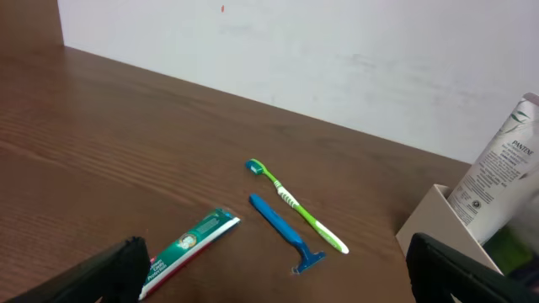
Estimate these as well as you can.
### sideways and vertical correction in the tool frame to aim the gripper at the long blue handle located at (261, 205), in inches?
Left by 0.5 inches; down by 5.2 inches

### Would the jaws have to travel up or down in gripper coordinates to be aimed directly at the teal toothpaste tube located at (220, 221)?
Down

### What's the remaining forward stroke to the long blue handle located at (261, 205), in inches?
7.8 inches

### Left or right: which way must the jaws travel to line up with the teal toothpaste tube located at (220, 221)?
Left

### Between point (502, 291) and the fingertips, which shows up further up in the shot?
The fingertips

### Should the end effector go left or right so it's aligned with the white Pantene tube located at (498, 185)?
Right

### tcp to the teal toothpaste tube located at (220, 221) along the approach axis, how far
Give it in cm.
16.1 centimeters

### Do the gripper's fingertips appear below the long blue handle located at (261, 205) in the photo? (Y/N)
Y

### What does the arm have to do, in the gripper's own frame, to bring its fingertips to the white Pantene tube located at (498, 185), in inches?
Right by 8.3 inches; down by 2.6 inches; forward by 5.5 inches

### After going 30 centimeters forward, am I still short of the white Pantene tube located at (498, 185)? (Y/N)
N

